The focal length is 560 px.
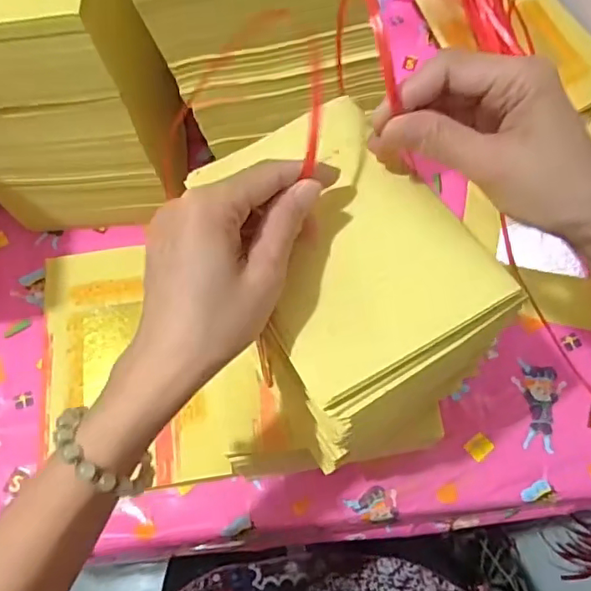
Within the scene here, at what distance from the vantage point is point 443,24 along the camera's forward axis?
27.20 inches

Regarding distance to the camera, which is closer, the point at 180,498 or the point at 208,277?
the point at 208,277

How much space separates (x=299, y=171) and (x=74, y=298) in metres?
0.344

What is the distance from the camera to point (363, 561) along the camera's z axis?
607 millimetres

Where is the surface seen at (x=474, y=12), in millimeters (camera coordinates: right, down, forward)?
(212, -336, 668)

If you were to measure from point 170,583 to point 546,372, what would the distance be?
1.527 ft

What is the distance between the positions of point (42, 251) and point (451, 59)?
0.453 meters

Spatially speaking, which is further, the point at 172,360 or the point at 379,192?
the point at 379,192

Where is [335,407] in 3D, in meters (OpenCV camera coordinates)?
(0.020, 0.055, 0.280)

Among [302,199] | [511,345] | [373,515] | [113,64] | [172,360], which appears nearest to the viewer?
[172,360]

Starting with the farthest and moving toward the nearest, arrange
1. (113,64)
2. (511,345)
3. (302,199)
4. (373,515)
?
(511,345)
(373,515)
(113,64)
(302,199)

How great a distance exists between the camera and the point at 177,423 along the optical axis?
48.2cm

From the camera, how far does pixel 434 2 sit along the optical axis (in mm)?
700

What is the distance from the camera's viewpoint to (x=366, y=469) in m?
0.480

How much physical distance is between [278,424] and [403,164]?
20.7 centimetres

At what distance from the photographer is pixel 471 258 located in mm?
296

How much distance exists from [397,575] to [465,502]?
183 mm

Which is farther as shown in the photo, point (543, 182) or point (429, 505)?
point (429, 505)

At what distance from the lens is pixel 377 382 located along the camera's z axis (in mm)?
285

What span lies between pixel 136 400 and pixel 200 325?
0.044 metres

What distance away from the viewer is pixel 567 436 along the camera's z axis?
0.482 meters

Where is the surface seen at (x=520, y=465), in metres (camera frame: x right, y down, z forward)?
(0.188, 0.142, 0.473)

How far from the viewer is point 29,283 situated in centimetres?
55.5
